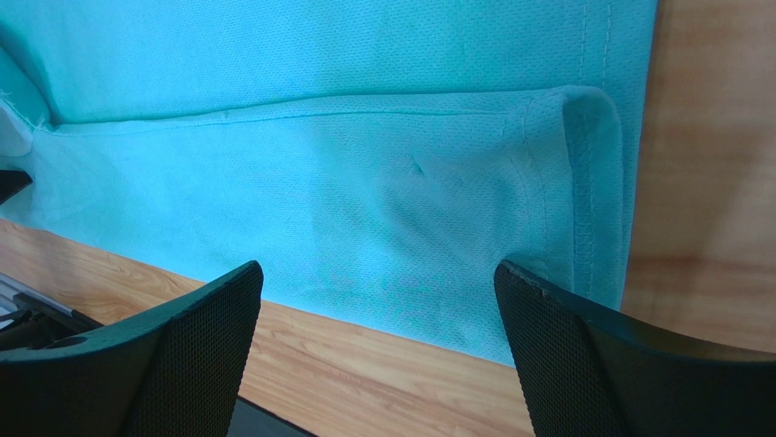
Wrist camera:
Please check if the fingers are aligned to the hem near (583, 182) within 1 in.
no
